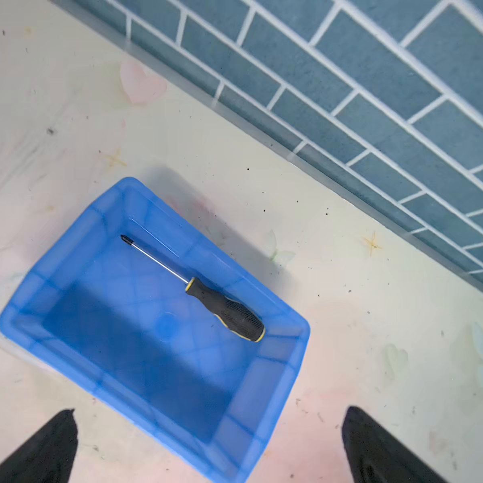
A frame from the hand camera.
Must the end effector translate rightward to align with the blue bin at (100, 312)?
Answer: No.
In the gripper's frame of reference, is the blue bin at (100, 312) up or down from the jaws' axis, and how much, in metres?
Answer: Down 0.062 m.
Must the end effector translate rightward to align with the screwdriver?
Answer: Yes.
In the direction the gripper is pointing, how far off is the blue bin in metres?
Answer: 0.128 m.
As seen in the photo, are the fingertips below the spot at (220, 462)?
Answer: No.
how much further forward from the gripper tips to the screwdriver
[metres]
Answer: 0.135 m.
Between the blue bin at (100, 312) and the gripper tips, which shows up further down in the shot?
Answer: The gripper tips.
